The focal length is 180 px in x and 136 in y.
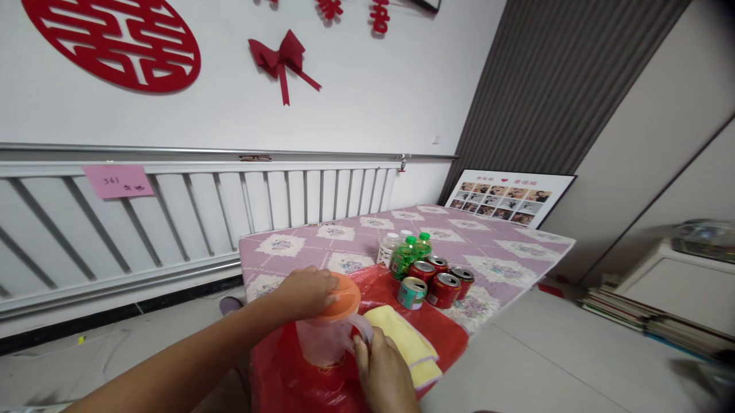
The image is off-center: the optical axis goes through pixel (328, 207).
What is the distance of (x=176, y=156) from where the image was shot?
2.177 ft

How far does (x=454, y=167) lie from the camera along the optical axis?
1612mm

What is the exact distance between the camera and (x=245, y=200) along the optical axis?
2.922 ft

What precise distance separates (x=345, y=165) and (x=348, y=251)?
623mm

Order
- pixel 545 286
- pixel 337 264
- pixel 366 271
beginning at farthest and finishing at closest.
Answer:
1. pixel 545 286
2. pixel 337 264
3. pixel 366 271

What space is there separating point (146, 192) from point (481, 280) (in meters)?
1.26

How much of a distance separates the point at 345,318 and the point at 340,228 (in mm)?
738

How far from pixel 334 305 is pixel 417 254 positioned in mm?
399

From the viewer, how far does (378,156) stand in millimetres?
1148

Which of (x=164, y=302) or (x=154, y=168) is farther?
(x=164, y=302)

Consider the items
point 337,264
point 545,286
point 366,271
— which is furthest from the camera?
point 545,286

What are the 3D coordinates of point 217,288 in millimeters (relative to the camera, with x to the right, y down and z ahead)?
(-672, 650, 1096)

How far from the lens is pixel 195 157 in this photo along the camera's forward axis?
694 millimetres

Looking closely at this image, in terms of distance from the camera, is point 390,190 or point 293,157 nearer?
point 293,157

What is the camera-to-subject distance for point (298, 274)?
0.31 meters

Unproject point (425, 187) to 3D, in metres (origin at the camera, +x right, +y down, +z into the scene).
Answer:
(0.868, -0.231, 1.603)

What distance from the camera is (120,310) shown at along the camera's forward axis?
1.10 meters

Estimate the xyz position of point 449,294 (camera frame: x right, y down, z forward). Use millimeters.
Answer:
(320, 303, 473)

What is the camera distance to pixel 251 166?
79.6cm

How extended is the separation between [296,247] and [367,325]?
579mm

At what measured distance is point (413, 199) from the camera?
5.211ft

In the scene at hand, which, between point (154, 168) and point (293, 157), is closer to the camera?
point (154, 168)

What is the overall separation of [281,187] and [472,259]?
954 mm
